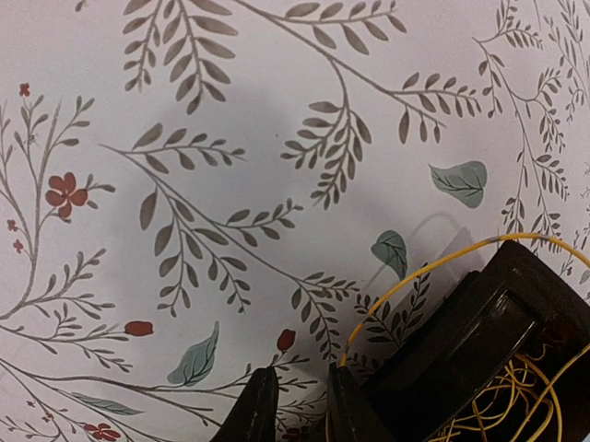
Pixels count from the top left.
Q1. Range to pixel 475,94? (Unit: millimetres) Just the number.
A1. 96

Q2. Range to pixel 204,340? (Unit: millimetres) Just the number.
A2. 96

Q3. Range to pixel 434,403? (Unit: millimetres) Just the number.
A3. 82

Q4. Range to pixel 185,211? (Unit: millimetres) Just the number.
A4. 83

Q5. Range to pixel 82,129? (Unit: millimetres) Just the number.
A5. 68

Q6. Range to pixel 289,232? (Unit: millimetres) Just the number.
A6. 93

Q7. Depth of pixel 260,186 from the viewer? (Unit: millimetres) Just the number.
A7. 86

